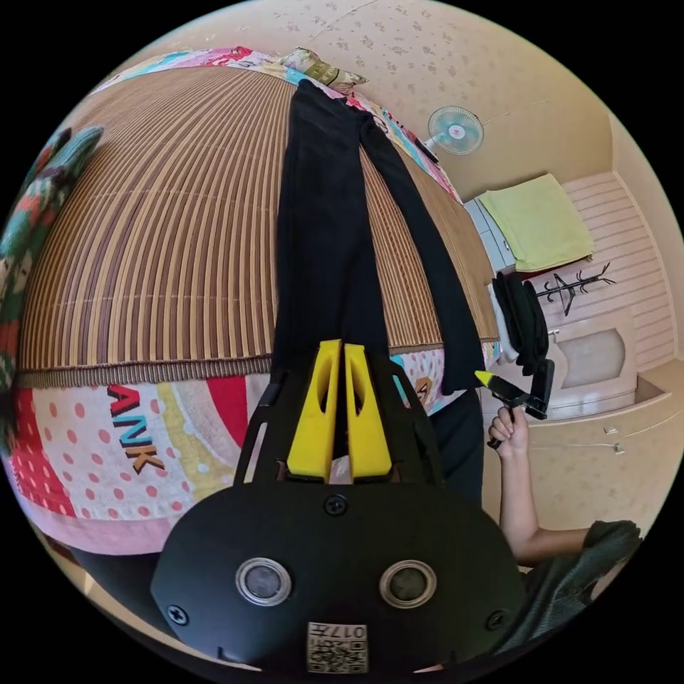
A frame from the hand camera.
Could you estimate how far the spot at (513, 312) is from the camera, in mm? 807 mm.
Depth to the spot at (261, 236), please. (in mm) 196 mm.
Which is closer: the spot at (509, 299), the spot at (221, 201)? The spot at (221, 201).
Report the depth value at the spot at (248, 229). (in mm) 186 mm.
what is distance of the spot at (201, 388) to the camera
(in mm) 138 mm.
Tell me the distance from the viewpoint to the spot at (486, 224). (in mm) 1703 mm.
